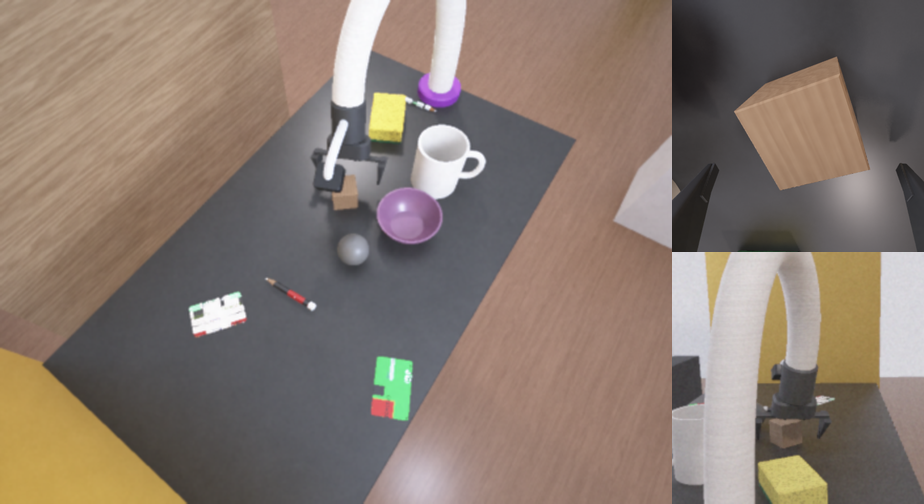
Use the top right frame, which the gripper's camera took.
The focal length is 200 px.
How far would I have to move to get from the spot at pixel (763,96) to the cube seen at (805,126) in a straight line in cm? Format: JSON
=> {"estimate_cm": 2}
what is distance between the spot at pixel (701,66) and the spot at pixel (888,83)
(in cm) Format: JSON
=> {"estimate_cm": 11}
Let me know whether the spot at pixel (888,83) is farther from the camera than 22 centimeters. Format: JSON
=> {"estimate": false}
From where this photo was taken, how far away is the cube seen at (805,126) in cm? Format: JSON
=> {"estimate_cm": 8}
Give the depth of the spot at pixel (701,66) relative to the camera. (in cm) Format: JSON
=> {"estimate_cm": 12}
